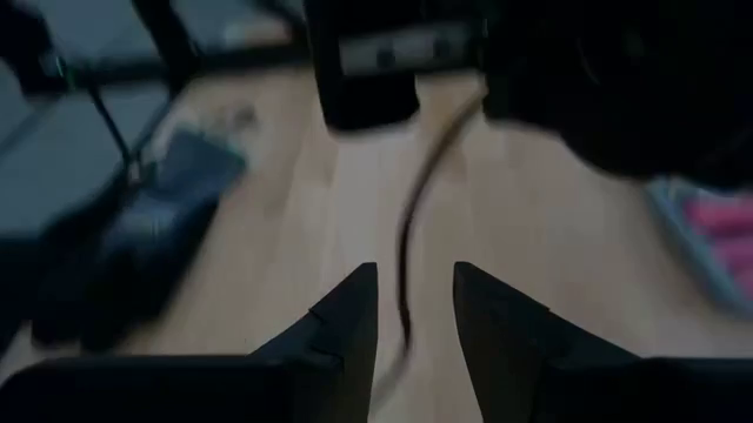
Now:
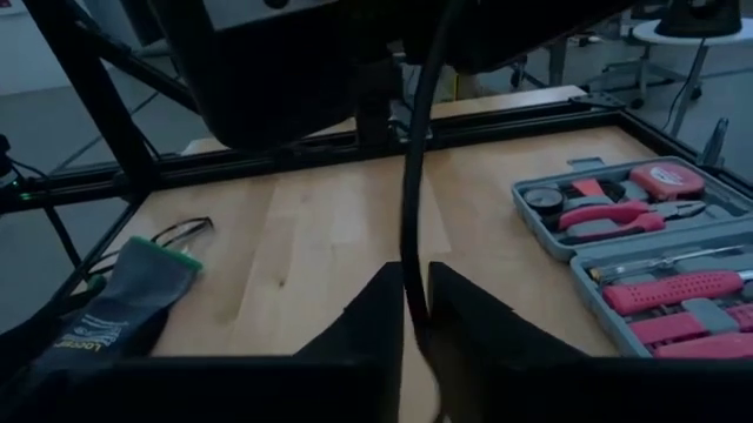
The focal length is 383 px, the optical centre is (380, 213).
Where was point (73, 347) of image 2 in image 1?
[135, 221]
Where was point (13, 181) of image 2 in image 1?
[56, 60]
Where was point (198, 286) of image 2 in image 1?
[244, 178]
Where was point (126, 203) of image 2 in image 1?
[169, 91]
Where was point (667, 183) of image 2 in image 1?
out of view
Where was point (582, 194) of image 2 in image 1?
hidden
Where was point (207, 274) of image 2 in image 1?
[253, 168]
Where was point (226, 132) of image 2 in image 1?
moved
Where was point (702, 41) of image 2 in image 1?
out of view
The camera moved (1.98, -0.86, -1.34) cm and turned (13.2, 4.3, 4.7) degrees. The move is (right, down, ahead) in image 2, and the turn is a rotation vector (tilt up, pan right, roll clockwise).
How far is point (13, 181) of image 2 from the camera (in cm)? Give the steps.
Match in image 1: (56, 60)
Lens distortion: small
Corrected for the turn = (56, 60) rotated by (-13.2, -4.3, -4.7) degrees = (16, 176)
Parallax in y = 176 - 181 = -5 px, too small to triangulate
Depth by eye ≈ 58.8 cm
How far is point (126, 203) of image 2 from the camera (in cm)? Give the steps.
Match in image 1: (169, 91)
Lens distortion: small
Corrected for the turn = (169, 91) rotated by (-13.2, -4.3, -4.7) degrees = (134, 198)
Parallax in x = 134 - 126 = 8 px, too small to triangulate
Depth by eye ≈ 56.5 cm
